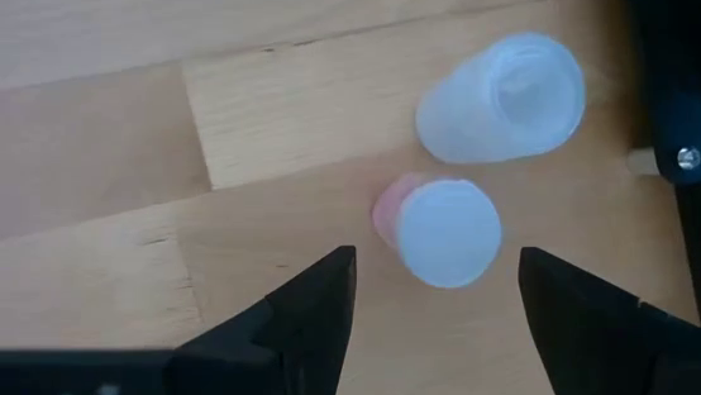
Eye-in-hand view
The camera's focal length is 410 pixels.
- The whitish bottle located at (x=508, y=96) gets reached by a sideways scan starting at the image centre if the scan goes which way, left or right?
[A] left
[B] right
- B
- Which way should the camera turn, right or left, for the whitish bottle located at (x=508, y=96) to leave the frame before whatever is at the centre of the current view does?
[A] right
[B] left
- B
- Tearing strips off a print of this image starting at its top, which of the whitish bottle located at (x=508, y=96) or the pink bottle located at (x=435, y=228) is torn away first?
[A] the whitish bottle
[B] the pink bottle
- A
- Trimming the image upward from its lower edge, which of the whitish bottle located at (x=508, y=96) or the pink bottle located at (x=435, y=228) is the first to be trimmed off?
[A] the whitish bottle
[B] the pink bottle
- B
